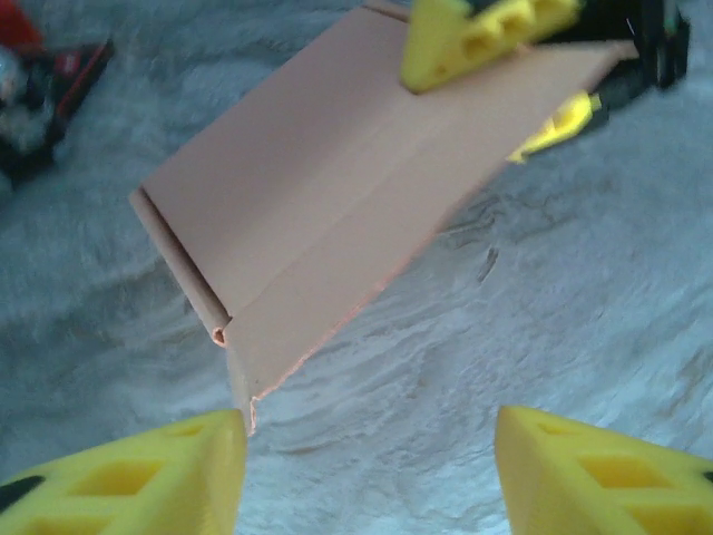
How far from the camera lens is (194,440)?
2.95 inches

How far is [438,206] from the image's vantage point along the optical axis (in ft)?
0.428

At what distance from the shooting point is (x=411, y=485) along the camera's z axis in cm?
19.6

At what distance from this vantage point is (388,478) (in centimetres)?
19.6

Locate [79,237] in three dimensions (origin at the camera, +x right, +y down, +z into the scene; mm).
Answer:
(-149, -16, 228)

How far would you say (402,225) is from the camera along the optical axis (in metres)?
0.133

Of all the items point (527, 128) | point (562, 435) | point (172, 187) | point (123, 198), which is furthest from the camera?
point (123, 198)

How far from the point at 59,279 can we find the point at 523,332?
240 millimetres

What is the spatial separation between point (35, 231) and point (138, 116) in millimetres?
89

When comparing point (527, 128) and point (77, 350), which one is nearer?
point (527, 128)

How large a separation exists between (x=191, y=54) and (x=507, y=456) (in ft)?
1.002

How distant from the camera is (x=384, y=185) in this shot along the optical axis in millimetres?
149

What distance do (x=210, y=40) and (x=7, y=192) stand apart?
0.514 ft

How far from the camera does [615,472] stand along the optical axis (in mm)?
70

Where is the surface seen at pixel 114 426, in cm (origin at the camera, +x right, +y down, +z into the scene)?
(-11.1, 7.1, 19.4)

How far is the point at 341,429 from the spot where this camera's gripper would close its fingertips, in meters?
0.117

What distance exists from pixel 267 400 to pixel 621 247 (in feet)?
0.716

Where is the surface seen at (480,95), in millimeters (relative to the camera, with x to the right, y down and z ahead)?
(42, -61, 154)

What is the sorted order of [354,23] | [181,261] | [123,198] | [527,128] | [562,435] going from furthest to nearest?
[123,198], [354,23], [181,261], [527,128], [562,435]

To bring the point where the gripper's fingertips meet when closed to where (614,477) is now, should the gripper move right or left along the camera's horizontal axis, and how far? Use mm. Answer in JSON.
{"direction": "right", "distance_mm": 40}

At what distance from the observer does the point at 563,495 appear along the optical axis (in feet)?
0.206

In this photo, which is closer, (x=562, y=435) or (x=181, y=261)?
(x=562, y=435)

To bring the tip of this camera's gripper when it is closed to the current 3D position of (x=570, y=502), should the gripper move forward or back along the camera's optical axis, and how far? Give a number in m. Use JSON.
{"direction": "back", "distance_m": 0.032}

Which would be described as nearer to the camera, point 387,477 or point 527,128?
point 527,128

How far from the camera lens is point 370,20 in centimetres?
20.9

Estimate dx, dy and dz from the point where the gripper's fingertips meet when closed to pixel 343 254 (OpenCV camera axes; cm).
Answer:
(-0.7, -3.9, 4.5)

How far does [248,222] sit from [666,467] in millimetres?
142
